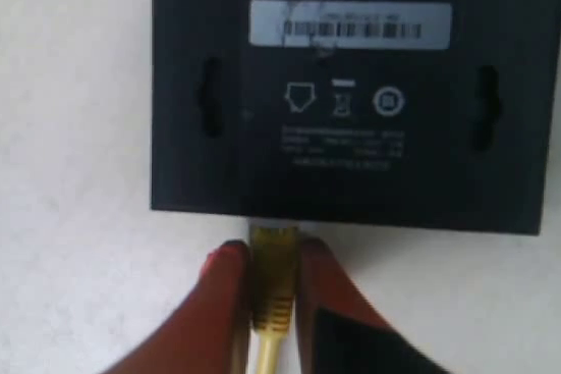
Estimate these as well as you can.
the white label at (281, 22) measured length: 4.1 centimetres
distance from camera to the white label at (281, 22): 10.5 centimetres
